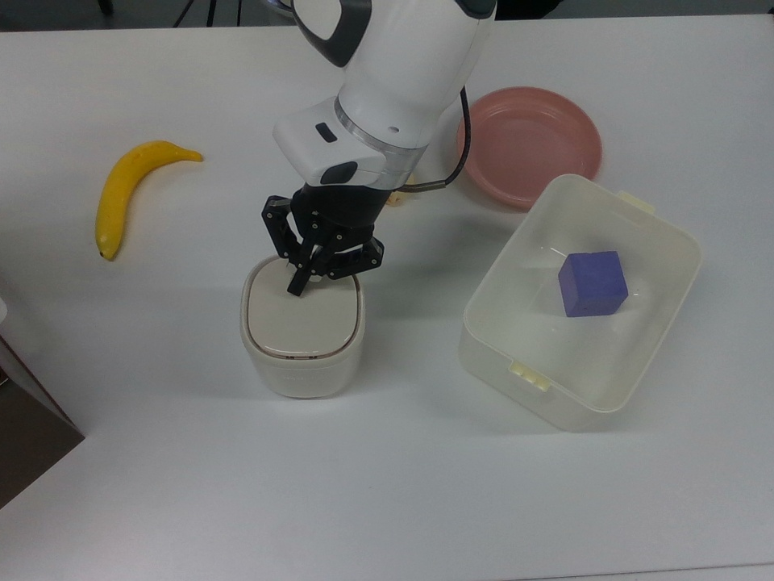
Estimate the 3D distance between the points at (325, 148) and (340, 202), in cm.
7.2
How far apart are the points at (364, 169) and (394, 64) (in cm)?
9.0
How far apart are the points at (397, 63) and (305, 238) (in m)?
0.213
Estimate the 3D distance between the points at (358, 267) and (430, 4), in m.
0.277
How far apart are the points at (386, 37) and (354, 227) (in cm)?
17.8
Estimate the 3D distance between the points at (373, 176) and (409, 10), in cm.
13.5
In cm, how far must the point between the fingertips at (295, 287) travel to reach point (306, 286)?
1.9
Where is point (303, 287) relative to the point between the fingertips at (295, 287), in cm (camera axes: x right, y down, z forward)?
1.0, 0.0, -1.7
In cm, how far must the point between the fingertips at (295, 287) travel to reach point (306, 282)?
2.2
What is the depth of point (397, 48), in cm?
52.8
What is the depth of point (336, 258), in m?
0.731
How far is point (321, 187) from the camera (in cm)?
63.4
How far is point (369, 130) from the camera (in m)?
0.573
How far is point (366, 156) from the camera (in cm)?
57.6
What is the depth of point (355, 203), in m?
0.630
